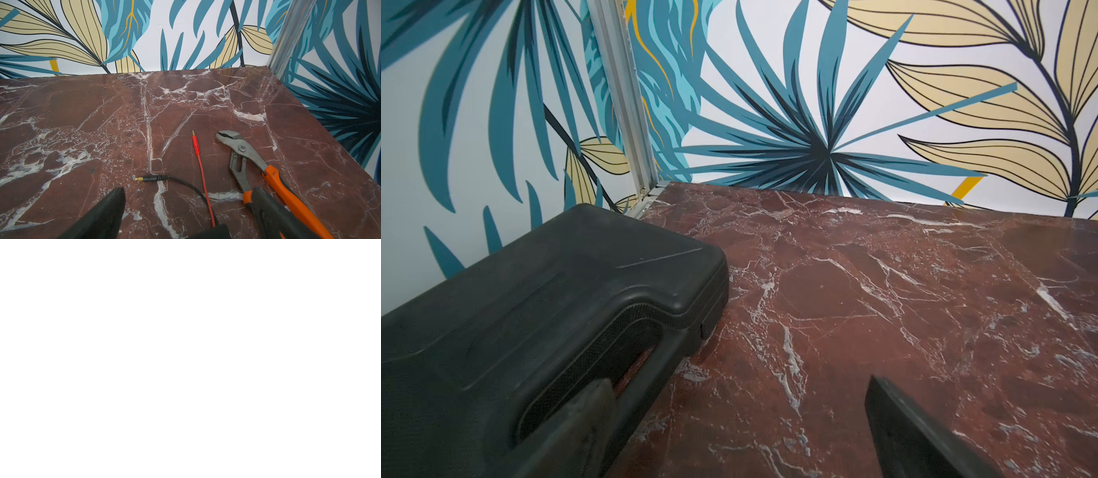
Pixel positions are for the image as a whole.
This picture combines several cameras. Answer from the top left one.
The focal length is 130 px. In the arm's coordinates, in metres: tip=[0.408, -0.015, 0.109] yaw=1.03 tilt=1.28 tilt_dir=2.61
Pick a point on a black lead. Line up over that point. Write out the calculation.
Black lead: pixel (152, 178)
Going straight down, the gripper lands at: (188, 225)
Offset right in the picture: about -0.051 m
Offset up in the picture: about 0.049 m
Picture right, in the arm's axes = (cos(yaw), sin(yaw)) = (cos(1.03), sin(1.03)) = (0.515, 0.857)
Picture up, in the arm's axes = (-sin(yaw), cos(yaw)) = (-0.857, 0.515)
Move = offset right * picture right + offset up * picture up = -0.051 * (0.515, 0.857) + 0.049 * (-0.857, 0.515) = (-0.068, -0.018) m
New position = tip + move = (0.408, -0.015) + (-0.068, -0.018) = (0.340, -0.033) m
Distance to move = sqrt((-0.068)^2 + (-0.018)^2) = 0.070 m
Lined up already (within 0.02 m)? 0.070 >= 0.02, so no
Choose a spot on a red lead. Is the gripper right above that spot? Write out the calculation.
Red lead: pixel (195, 144)
Going straight down, the gripper lands at: (188, 225)
Offset right in the picture: about 0.013 m
Offset up in the picture: about 0.101 m
Picture right, in the arm's axes = (cos(yaw), sin(yaw)) = (cos(1.03), sin(1.03)) = (0.515, 0.857)
Picture up, in the arm's axes = (-sin(yaw), cos(yaw)) = (-0.857, 0.515)
Move = offset right * picture right + offset up * picture up = 0.013 * (0.515, 0.857) + 0.101 * (-0.857, 0.515) = (-0.080, 0.063) m
New position = tip + move = (0.408, -0.015) + (-0.080, 0.063) = (0.328, 0.048) m
Distance to move = sqrt((-0.080)^2 + 0.063^2) = 0.102 m
Lined up (within 0.02 m)? 0.102 >= 0.02, so no
